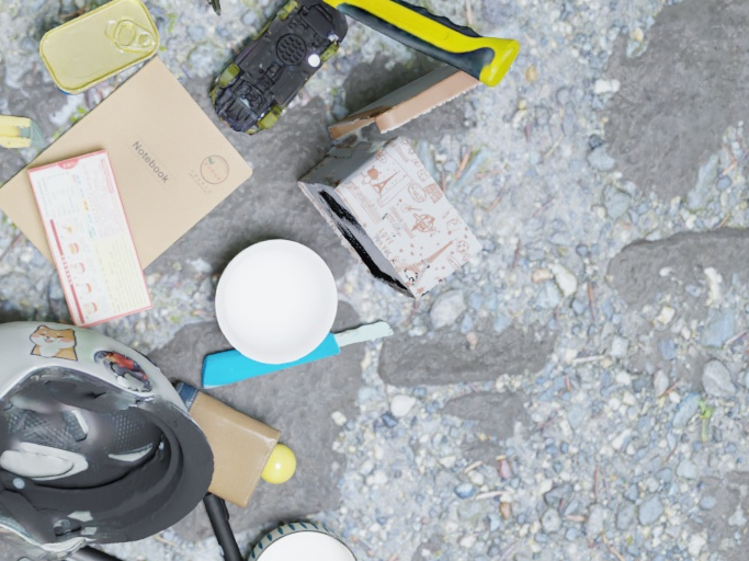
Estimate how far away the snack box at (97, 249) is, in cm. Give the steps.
Opposite edges: (66, 158), (115, 319)
Physical size ≈ 15.8 cm
Apparent size = √((115 - 66)² + (319 - 158)²) = 168 px
Focal length ≈ 1010 px
Depth = focal length × physical size / apparent size = 1010 × 15.8 / 168 = 95.0 cm
